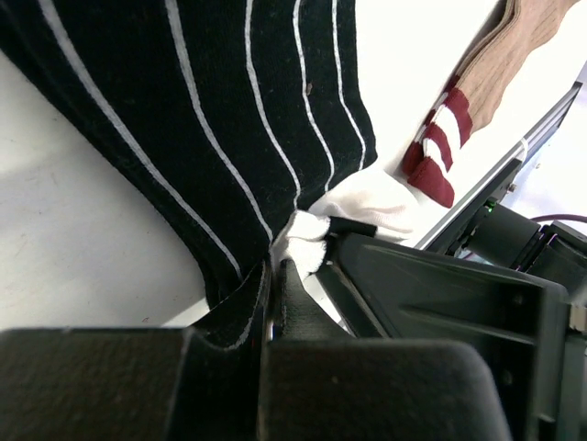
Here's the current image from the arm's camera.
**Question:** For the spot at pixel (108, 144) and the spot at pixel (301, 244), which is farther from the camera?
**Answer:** spot at pixel (301, 244)

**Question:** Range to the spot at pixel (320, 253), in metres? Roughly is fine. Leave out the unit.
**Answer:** 0.15

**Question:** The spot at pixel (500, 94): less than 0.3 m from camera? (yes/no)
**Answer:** Yes.

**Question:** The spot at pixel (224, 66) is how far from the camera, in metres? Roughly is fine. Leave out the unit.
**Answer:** 0.09

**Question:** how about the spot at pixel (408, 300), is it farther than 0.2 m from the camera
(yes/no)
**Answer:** No.

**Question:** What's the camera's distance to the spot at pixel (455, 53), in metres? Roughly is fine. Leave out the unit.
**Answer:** 0.18

